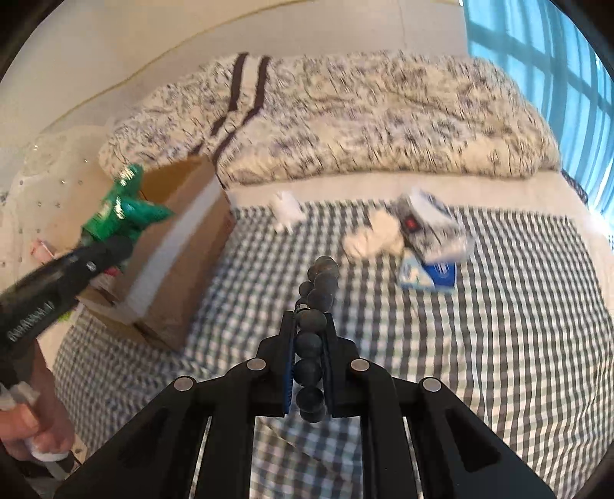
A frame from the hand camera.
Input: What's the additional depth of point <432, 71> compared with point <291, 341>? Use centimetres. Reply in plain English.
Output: The range offset of point <432, 71> beyond point <291, 341> is 35.7 cm.
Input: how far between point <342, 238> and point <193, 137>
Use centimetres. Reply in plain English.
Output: The distance of point <342, 238> from point <193, 137> is about 61.5 cm.
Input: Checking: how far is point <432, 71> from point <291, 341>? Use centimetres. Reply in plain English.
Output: Straight-line distance, point <432, 71> to point <291, 341>: 76.6 cm.
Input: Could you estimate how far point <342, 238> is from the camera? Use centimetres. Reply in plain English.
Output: From the viewpoint of this photo, point <342, 238> is 35.6 cm away.
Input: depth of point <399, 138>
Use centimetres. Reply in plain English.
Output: In camera coordinates, point <399, 138> has a depth of 40.5 cm.
